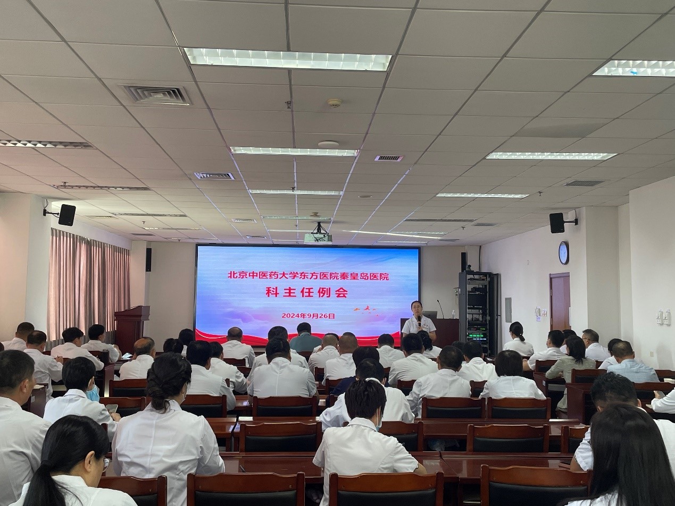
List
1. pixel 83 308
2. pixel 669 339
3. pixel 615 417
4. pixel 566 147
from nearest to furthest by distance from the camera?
pixel 615 417
pixel 566 147
pixel 669 339
pixel 83 308

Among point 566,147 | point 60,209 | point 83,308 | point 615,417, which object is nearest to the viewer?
point 615,417

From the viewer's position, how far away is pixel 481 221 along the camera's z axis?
463 inches

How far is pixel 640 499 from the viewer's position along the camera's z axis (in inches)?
63.7

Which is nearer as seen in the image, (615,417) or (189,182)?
(615,417)

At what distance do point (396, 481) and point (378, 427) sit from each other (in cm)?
73

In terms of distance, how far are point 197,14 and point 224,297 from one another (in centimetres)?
1371

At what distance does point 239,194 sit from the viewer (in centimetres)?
905

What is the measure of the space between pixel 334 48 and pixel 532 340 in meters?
10.7

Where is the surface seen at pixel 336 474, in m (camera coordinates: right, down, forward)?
(0.00, 0.91, 2.35)

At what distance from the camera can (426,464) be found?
303 cm

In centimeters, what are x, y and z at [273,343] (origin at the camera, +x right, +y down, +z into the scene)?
(-63, 88, 562)

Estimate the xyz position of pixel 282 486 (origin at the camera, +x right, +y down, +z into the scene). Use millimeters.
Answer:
(-229, 977, 2402)

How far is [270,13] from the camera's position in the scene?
3.28 m

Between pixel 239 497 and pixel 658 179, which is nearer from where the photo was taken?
pixel 239 497

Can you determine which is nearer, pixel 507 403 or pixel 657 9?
pixel 657 9

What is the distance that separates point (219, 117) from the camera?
16.8 feet

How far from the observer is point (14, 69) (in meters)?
4.14

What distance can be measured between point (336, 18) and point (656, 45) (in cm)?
204

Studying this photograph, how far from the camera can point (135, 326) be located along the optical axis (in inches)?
529

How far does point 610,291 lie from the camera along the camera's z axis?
9.90 m

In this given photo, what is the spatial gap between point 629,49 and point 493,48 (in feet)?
2.89

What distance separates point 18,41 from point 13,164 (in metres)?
4.05
